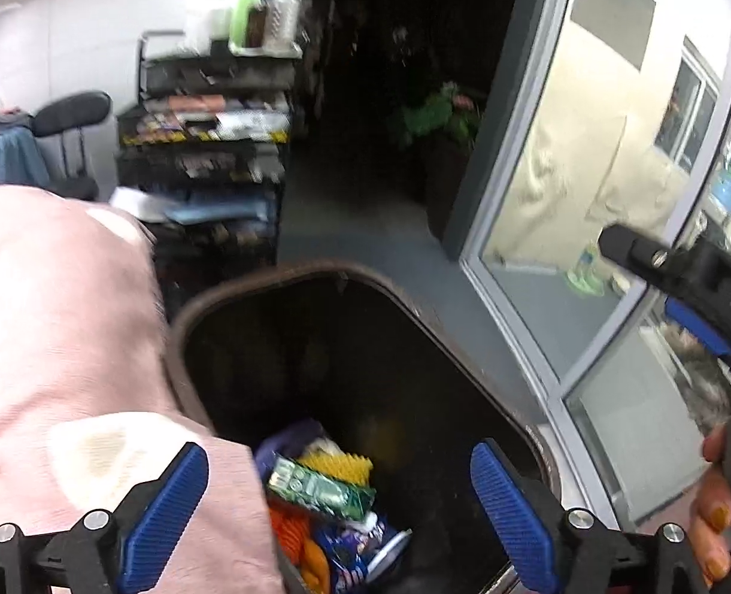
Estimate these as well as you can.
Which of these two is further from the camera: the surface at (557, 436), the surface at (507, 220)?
surface at (507, 220)
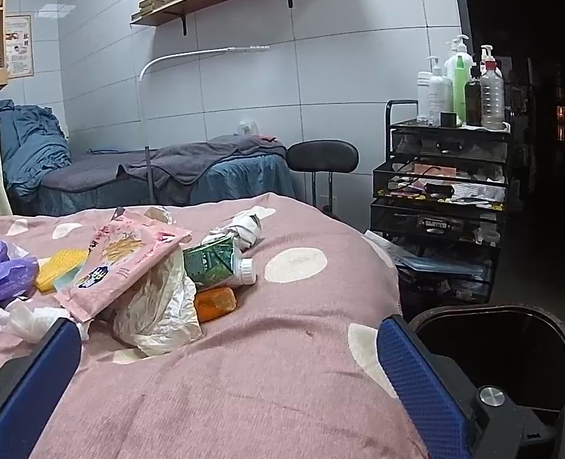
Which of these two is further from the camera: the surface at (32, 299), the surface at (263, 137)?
surface at (263, 137)
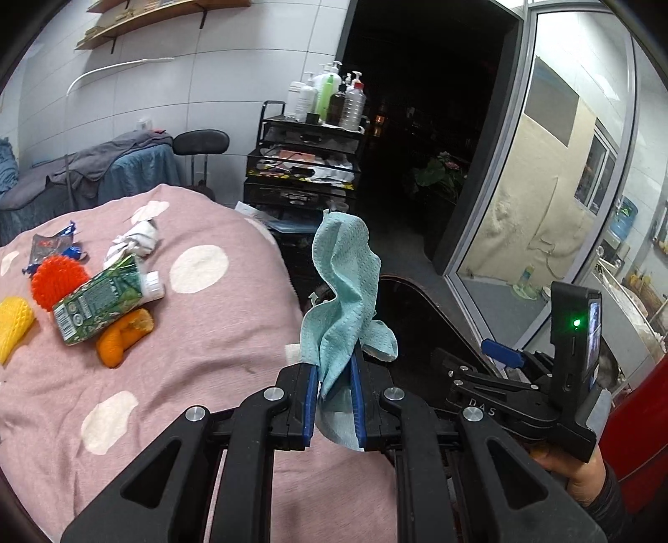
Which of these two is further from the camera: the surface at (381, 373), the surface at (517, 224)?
surface at (517, 224)
